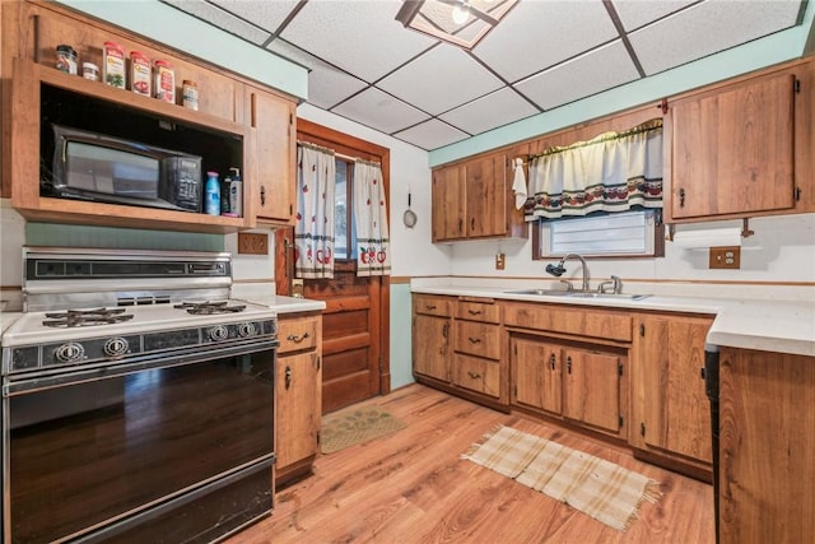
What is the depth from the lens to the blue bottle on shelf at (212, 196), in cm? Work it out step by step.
Edges: (212, 171), (212, 215)
Real size across the view ≈ 22.1 cm
Apparent size = 215 − 171 = 44 px
Focal length ≈ 340 px
Distance = focal length × real size / apparent size = 340 × 22.1 / 44 = 170.8 cm
